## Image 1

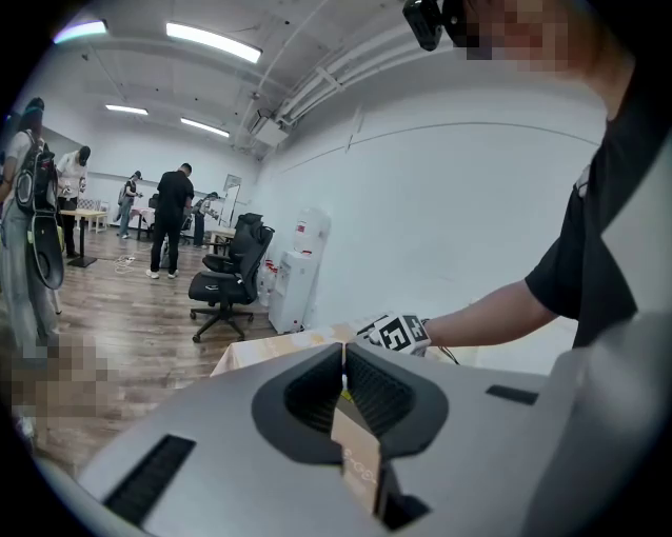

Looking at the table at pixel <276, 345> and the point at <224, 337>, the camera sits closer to the table at pixel <276, 345>.
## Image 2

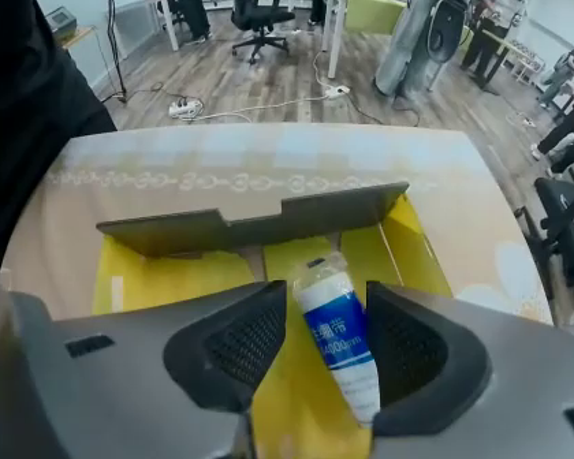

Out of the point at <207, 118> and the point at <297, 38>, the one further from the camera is the point at <297, 38>.
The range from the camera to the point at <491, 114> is 1375 mm.
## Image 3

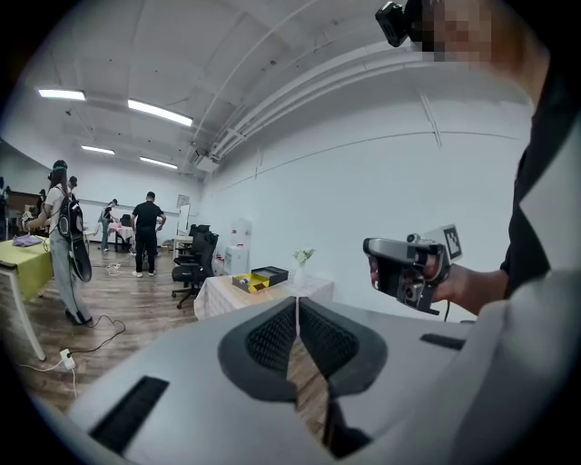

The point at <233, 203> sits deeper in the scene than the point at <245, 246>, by 581 mm.
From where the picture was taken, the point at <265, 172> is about 2163 mm away.
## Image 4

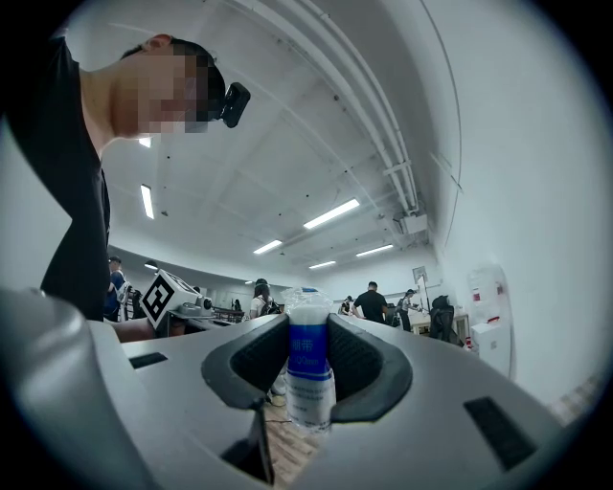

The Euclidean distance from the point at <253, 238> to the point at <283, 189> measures 2559 mm.
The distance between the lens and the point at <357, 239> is 4909 mm.
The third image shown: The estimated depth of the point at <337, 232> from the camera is 1301 mm.
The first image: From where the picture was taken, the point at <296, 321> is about 1648 mm away.
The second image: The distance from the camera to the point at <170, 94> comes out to 1436 mm.
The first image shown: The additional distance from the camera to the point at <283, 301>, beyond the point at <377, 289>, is 347 mm.
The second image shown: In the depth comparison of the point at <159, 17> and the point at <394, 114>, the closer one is the point at <394, 114>.
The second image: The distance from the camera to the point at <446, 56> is 877 mm.
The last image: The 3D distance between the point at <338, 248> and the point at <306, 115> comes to 4485 mm.
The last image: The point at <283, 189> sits 3206 mm from the camera.
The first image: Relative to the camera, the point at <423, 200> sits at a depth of 933 mm.
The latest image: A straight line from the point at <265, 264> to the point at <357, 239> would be 3586 mm long.
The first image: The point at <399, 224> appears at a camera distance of 1051 mm.
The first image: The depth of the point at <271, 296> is 1734 mm.
